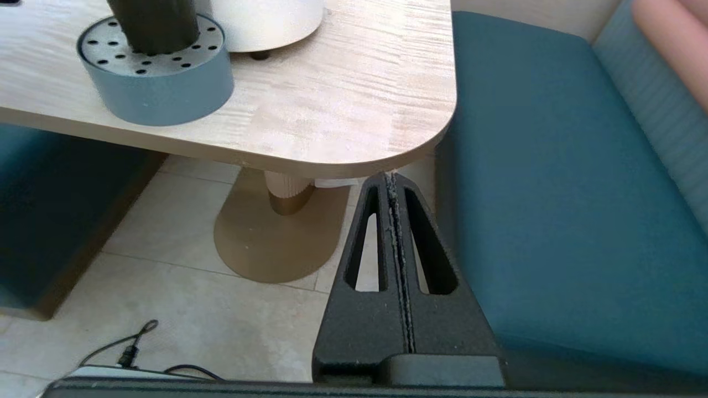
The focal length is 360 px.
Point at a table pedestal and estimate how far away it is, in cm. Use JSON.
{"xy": [274, 246], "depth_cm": 109.1}
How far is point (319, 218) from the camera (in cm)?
116.7
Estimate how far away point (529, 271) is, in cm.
59.4
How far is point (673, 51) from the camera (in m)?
0.812
